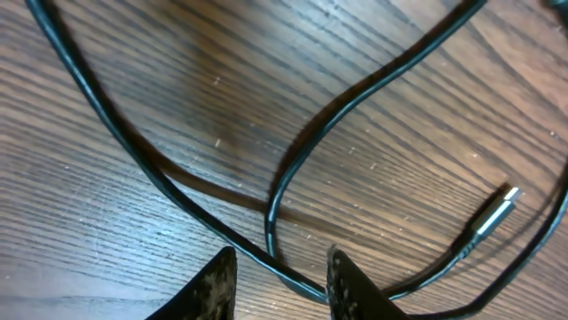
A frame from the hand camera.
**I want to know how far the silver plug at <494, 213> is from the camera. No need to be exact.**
14 centimeters

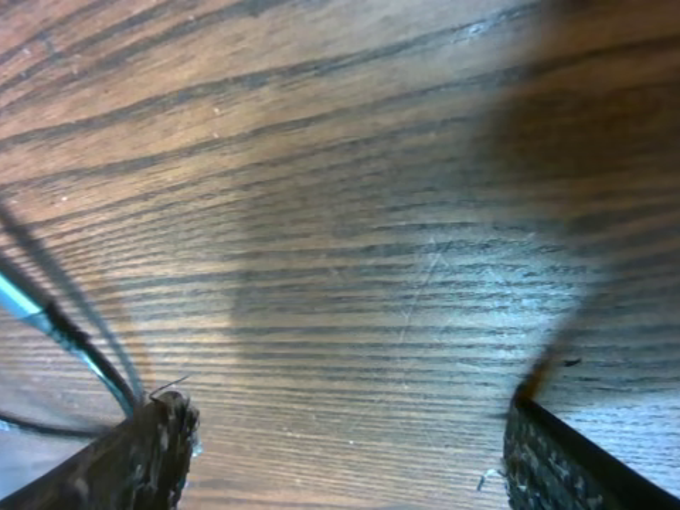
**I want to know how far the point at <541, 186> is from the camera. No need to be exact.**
7 centimeters

